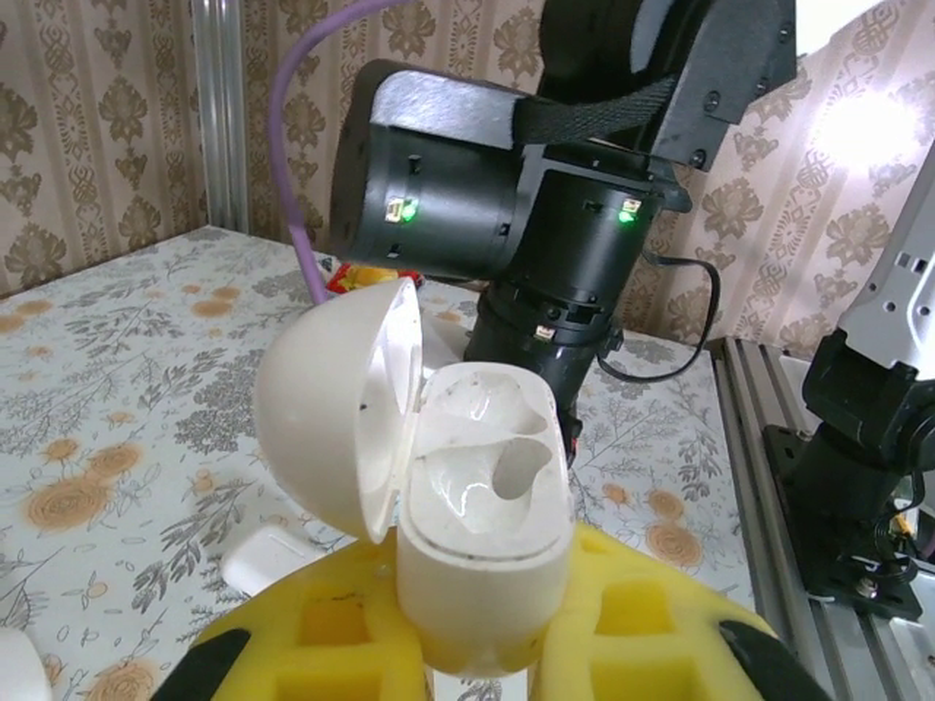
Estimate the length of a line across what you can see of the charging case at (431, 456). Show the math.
Real size ≈ 4.4 cm
Endpoints: (311, 312), (557, 607)
Size in the image = √((557 − 311)² + (607 − 312)²) = 384 px
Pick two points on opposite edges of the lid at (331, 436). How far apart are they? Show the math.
Real size ≈ 2.8 cm
Endpoints: (322, 519), (348, 294)
Size in the image = √((348 − 322)² + (519 − 294)²) = 226 px
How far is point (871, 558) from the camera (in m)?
0.393
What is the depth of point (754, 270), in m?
0.688
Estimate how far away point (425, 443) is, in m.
0.072
